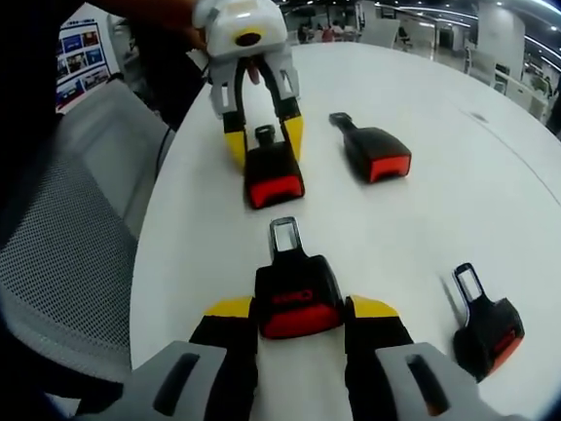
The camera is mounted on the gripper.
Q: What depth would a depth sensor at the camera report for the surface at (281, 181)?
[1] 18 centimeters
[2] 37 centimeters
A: [1] 18 centimeters
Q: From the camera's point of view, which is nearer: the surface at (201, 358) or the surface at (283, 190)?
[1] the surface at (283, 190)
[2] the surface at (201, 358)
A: [2] the surface at (201, 358)
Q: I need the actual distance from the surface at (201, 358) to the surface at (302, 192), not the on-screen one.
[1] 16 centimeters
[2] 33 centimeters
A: [1] 16 centimeters
